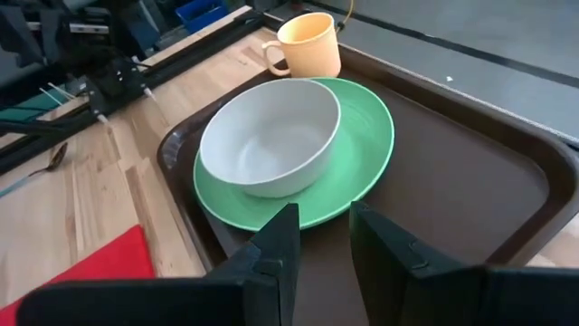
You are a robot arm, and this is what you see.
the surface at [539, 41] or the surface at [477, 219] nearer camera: surface at [477, 219]
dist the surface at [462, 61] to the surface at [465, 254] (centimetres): 179
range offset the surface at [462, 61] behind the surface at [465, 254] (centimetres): 143
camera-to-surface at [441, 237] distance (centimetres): 27
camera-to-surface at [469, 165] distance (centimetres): 31
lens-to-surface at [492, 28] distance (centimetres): 182
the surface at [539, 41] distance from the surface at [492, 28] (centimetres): 28
